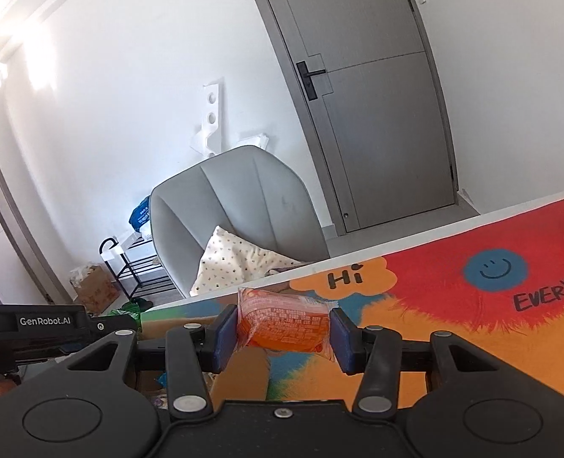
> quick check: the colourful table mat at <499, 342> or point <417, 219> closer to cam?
the colourful table mat at <499, 342>
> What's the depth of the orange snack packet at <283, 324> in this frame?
124 mm
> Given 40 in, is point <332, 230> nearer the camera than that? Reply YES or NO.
NO
